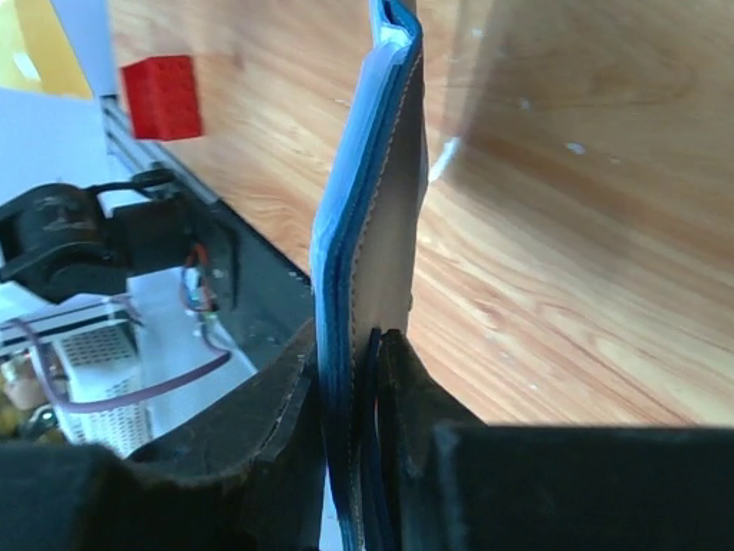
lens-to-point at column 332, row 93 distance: 0.319 metres
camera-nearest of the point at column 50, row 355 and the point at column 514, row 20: the point at column 514, row 20
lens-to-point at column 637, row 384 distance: 0.205 metres
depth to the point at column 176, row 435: 0.081 metres
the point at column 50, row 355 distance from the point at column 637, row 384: 0.874 metres
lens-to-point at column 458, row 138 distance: 0.248 metres
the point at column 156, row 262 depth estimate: 0.529 metres
